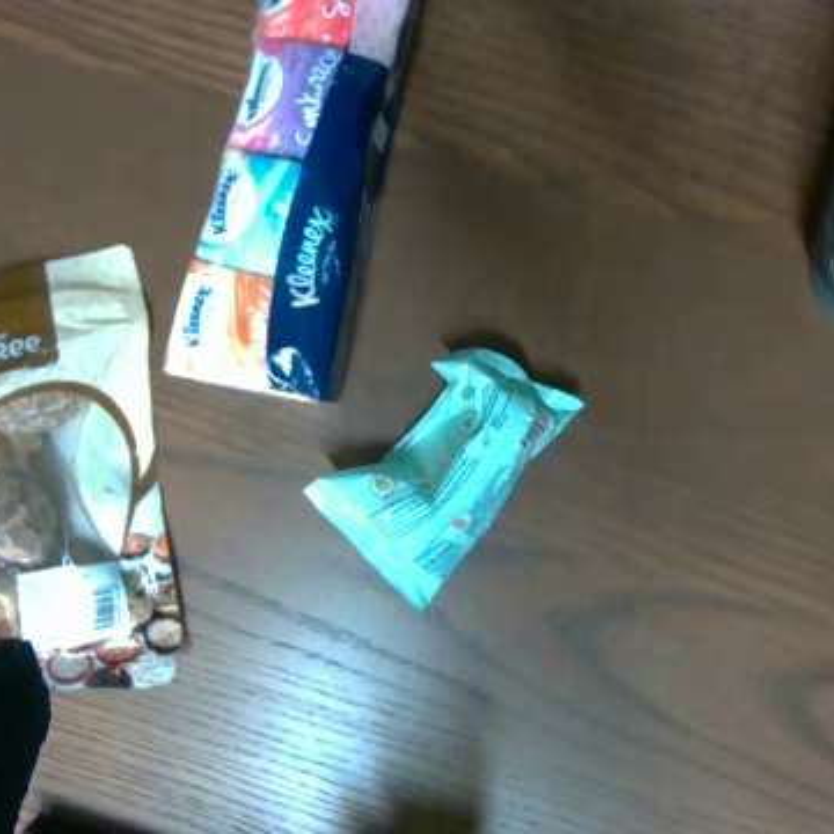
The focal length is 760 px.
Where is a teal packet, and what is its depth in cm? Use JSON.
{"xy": [411, 506], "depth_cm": 34.6}
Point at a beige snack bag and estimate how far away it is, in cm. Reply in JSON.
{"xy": [1, 371], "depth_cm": 35.6}
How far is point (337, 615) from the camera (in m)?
0.39
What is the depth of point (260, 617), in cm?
39.0
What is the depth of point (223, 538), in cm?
39.2
